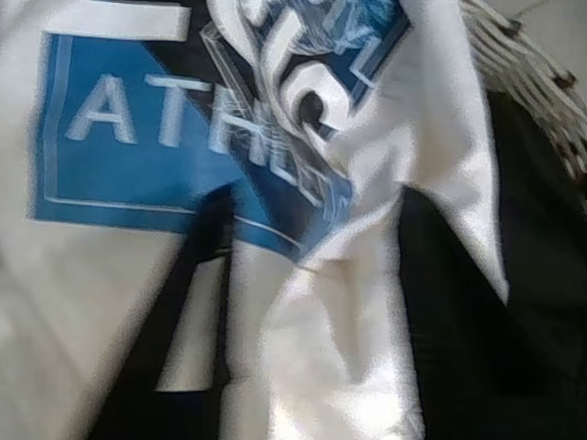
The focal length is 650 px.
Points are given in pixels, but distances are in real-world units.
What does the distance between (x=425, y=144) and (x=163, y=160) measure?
92mm

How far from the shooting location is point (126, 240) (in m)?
0.15

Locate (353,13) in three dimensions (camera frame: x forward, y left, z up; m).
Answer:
(0.216, -0.019, 0.069)

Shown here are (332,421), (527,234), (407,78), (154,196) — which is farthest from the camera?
(527,234)

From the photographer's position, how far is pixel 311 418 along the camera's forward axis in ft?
0.60

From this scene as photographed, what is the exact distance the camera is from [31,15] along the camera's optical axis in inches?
6.15

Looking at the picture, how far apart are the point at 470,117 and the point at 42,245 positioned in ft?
0.41

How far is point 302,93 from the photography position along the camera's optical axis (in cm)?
19.9

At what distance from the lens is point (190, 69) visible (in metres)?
0.15

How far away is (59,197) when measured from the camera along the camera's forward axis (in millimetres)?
149

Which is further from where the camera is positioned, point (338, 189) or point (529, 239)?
point (529, 239)

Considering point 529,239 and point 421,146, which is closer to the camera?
point 421,146

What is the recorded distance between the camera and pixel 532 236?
332 mm

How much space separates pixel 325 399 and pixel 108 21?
115mm

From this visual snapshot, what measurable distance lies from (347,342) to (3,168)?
104 mm

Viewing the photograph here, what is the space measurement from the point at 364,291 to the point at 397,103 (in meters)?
0.07

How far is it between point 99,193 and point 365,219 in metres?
0.08

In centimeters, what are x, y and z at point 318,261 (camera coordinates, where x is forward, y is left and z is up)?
(19.0, -0.7, -1.2)

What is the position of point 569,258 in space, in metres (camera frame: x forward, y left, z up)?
(0.336, -0.140, -0.020)

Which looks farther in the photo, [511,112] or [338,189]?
[511,112]

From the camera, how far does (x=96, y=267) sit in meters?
0.15

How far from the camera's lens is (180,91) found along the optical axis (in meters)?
0.15

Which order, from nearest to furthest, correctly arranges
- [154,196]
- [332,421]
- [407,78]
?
[154,196] < [332,421] < [407,78]
